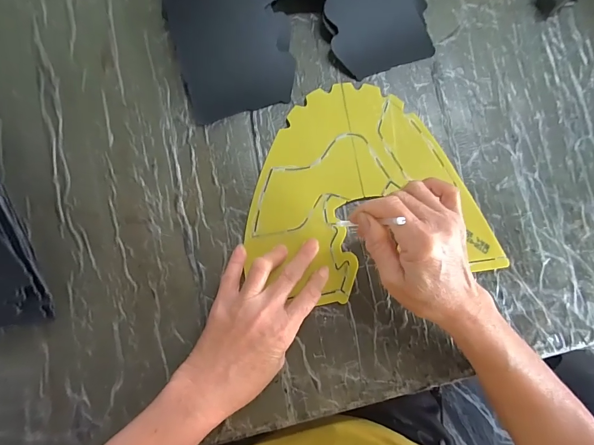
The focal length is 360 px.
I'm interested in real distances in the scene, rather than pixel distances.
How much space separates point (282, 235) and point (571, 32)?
15.93 inches

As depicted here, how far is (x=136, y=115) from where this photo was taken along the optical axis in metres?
0.366

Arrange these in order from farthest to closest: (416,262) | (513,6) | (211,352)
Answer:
1. (513,6)
2. (211,352)
3. (416,262)

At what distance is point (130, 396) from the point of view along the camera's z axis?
320 millimetres

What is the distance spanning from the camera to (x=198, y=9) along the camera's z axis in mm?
362

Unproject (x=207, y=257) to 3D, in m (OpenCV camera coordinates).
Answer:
(-0.082, 0.034, 0.347)

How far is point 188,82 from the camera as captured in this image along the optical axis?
366 mm

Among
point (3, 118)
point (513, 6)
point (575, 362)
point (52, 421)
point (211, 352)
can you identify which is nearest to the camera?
point (211, 352)

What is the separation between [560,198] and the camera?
0.361 metres

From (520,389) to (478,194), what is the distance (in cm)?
19.2

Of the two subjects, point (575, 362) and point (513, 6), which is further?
point (575, 362)

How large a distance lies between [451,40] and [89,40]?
1.214 ft

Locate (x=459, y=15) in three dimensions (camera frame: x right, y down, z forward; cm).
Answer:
(18.2, -23.0, 39.5)

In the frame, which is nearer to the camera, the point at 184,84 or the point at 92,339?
the point at 92,339

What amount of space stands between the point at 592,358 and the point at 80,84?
105.5cm

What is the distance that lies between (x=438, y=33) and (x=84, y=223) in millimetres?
408

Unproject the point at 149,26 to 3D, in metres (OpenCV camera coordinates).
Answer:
(-0.142, -0.192, 0.381)

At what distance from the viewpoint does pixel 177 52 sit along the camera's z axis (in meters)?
0.366

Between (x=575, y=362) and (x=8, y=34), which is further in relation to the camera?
(x=575, y=362)

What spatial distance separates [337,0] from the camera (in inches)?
14.71

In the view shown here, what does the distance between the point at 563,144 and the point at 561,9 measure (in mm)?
161

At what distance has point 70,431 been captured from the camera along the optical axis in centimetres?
31.3

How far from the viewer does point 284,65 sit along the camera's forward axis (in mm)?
371
